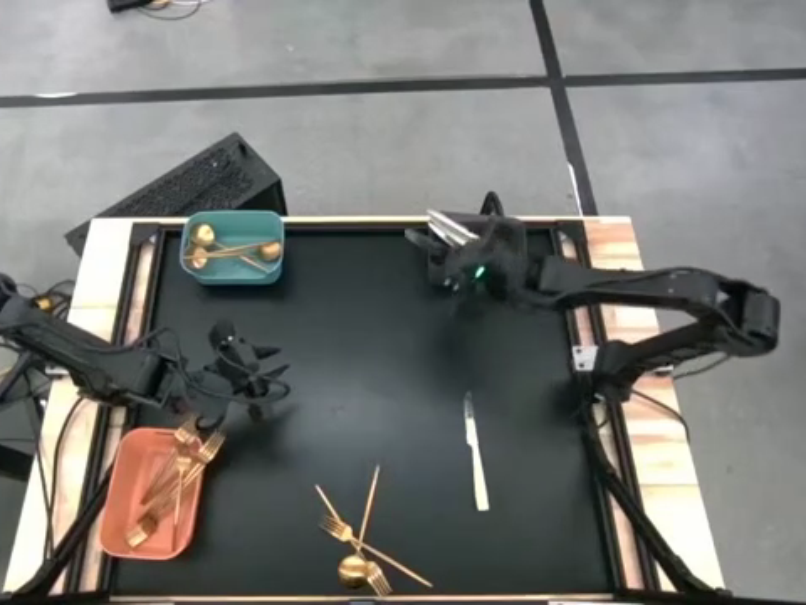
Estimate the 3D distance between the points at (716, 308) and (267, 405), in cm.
63.0
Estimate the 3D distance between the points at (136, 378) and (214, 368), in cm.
11.8
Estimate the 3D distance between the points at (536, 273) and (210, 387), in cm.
49.3
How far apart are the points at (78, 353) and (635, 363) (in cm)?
83.9
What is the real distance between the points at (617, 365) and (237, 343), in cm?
61.9
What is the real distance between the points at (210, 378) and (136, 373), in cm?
11.1
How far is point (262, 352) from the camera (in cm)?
91.3
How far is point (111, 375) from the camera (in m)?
0.75
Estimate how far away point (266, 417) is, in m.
0.84
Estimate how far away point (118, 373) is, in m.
0.75
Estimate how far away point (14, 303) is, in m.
0.69
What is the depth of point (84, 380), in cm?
87.5
